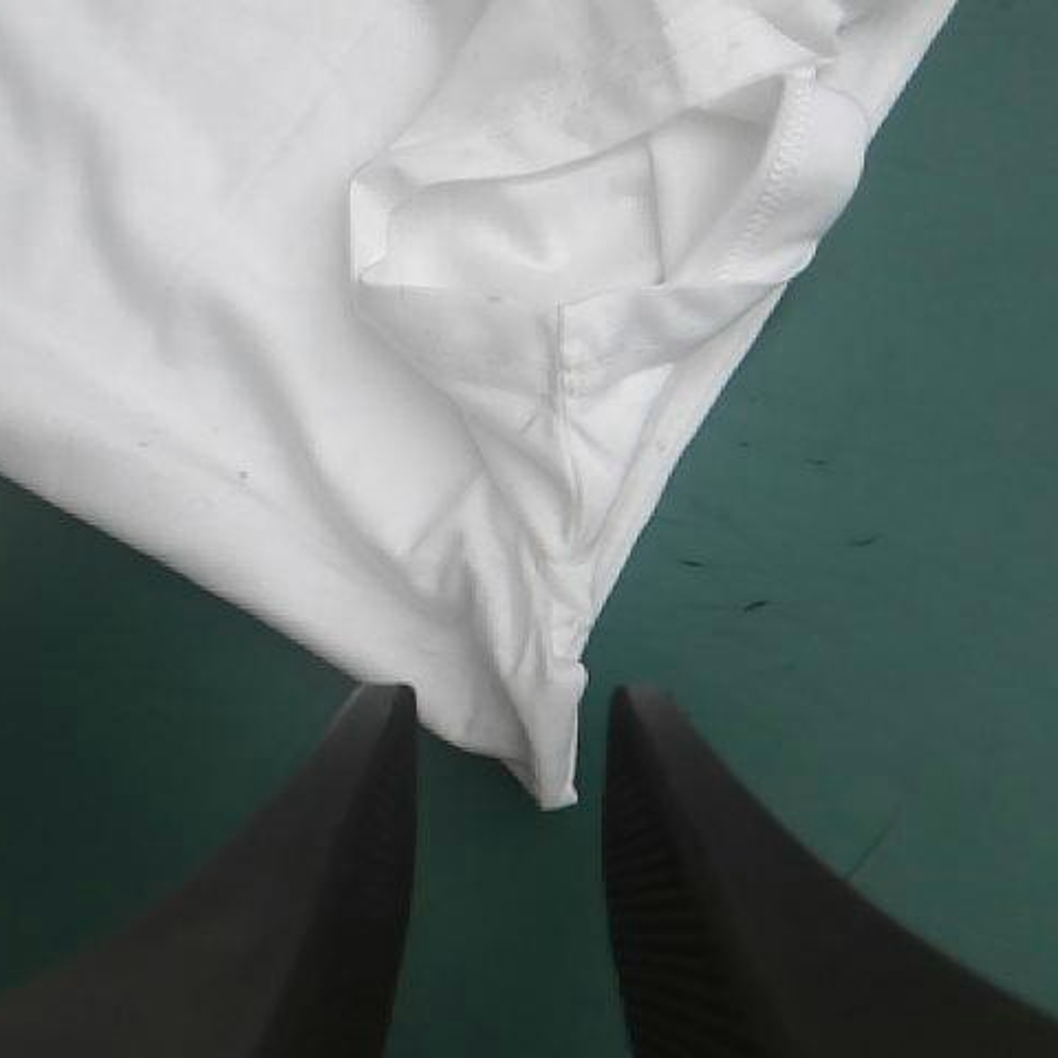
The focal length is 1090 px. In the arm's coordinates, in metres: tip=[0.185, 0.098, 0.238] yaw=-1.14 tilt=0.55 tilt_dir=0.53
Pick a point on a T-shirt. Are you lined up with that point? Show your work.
T-shirt: at (126, 265)
Going straight down, the gripper lands at: (534, 722)
Gap right in the picture ~ -0.114 m
Gap up in the picture ~ 0.119 m
Picture right, in the arm's axes = (cos(yaw), sin(yaw)) = (cos(-1.14), sin(-1.14)) = (0.418, -0.909)
Picture up, in the arm's axes = (-sin(yaw), cos(yaw)) = (0.909, 0.418)
Move = gap right * picture right + gap up * picture up = -0.114 * (0.418, -0.909) + 0.119 * (0.909, 0.418) = (0.061, 0.153) m
New position = tip + move = (0.185, 0.098) + (0.061, 0.153) = (0.246, 0.251) m
Length of the move = sqrt(0.061**2 + 0.153**2) = 0.165 m
Lined up (within 0.02 m)? 0.165 >= 0.02, so no
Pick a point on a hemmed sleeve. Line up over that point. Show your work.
Hemmed sleeve: at (677, 309)
Going straight down, the gripper lands at: (534, 722)
Gap right in the picture ~ 0.033 m
Gap up in the picture ~ 0.101 m
Picture right, in the arm's axes = (cos(yaw), sin(yaw)) = (cos(-1.14), sin(-1.14)) = (0.418, -0.909)
Picture up, in the arm's axes = (-sin(yaw), cos(yaw)) = (0.909, 0.418)
Move = gap right * picture right + gap up * picture up = 0.033 * (0.418, -0.909) + 0.101 * (0.909, 0.418) = (0.106, 0.012) m
New position = tip + move = (0.185, 0.098) + (0.106, 0.012) = (0.291, 0.110) m
Length of the move = sqrt(0.106**2 + 0.012**2) = 0.107 m
Already lined up (within 0.02 m)? 0.107 >= 0.02, so no
